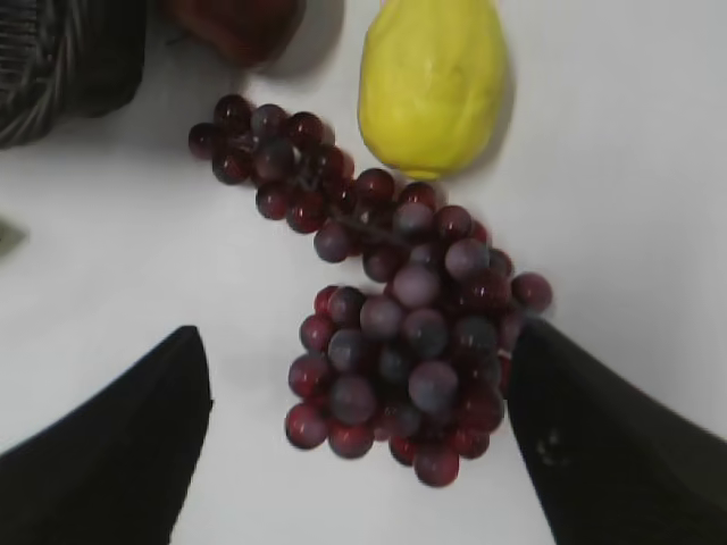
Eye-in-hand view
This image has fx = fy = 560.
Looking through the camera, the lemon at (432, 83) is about 22.0 cm away.
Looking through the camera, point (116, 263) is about 30.3 cm away.
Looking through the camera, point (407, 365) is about 21.9 cm away.
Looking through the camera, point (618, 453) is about 7.5 cm away.
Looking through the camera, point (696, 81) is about 26.3 cm away.
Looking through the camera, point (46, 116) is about 20.7 cm away.
